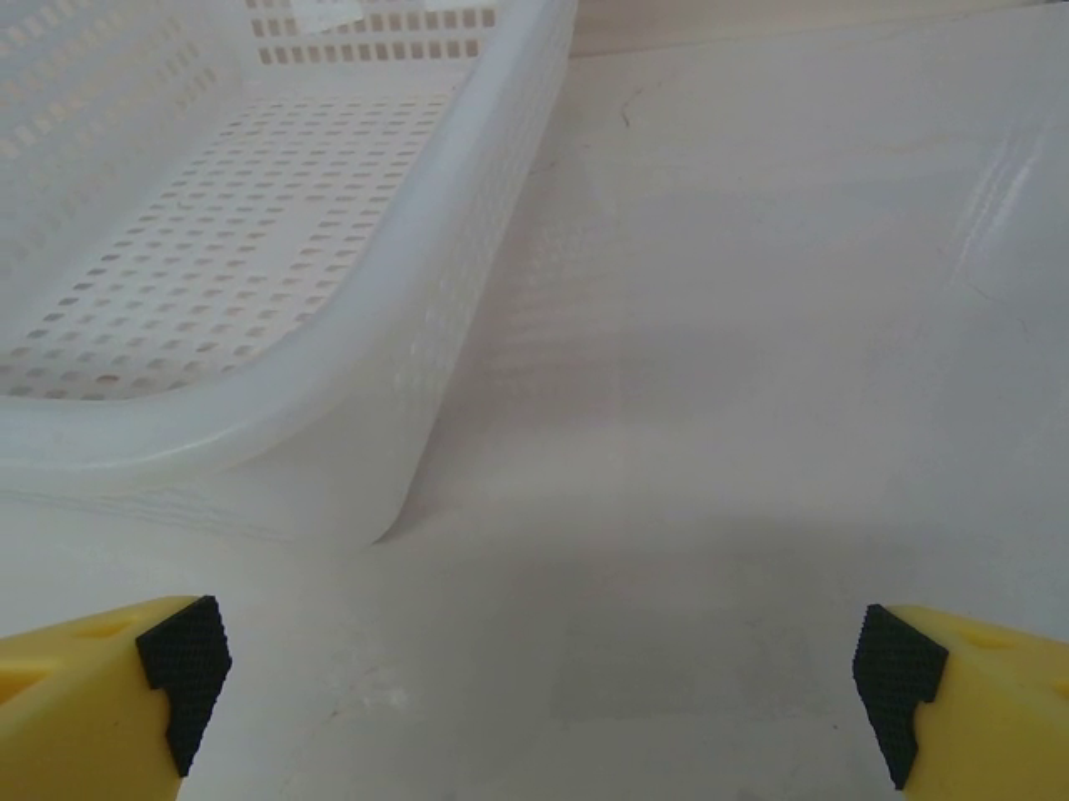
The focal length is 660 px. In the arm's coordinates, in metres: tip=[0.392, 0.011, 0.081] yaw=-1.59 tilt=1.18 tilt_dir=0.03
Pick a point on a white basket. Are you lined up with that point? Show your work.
White basket: at (261, 192)
Where the gripper would land if lowered vertically: (571, 752)
Offset right in the picture ≈ -0.137 m
Offset up in the picture ≈ 0.234 m
Picture right, in the arm's axes = (cos(yaw), sin(yaw)) = (cos(-1.59), sin(-1.59)) = (-0.019, -1.000)
Picture up, in the arm's axes = (-sin(yaw), cos(yaw)) = (1.000, -0.019)
Move = offset right · picture right + offset up · picture up = -0.137 · (-0.019, -1.000) + 0.234 · (1.000, -0.019) = (0.237, 0.133) m
Goal = tip + move = (0.392, 0.011) + (0.237, 0.133) = (0.629, 0.144) m
Distance to move = √(0.237² + 0.133²) = 0.272 m
Lined up (within 0.02 m)? 0.272 ≥ 0.02, so no
